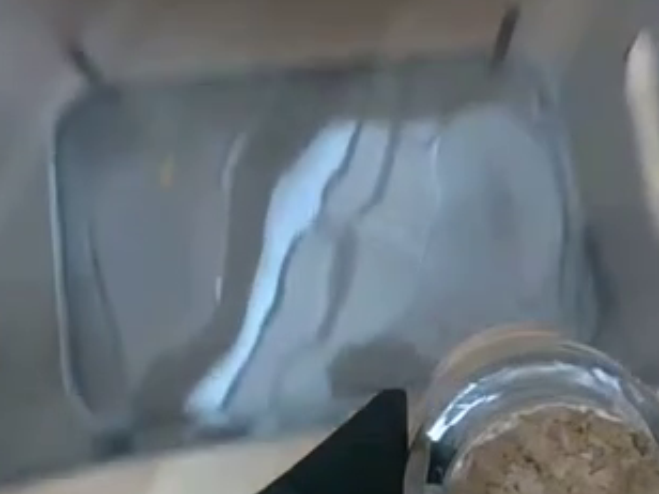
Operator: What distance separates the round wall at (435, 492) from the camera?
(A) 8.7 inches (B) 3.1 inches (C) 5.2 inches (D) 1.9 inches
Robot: B
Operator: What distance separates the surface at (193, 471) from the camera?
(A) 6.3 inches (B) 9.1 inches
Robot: B
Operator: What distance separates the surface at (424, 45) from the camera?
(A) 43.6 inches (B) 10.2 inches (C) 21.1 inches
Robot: B
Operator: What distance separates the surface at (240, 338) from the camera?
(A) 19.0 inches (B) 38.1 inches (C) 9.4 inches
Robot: C
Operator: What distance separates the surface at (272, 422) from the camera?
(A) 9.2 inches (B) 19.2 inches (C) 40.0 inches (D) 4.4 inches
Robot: A
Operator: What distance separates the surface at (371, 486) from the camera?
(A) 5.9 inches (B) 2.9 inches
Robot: B
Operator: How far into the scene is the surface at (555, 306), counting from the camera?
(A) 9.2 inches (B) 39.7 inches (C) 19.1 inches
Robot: A
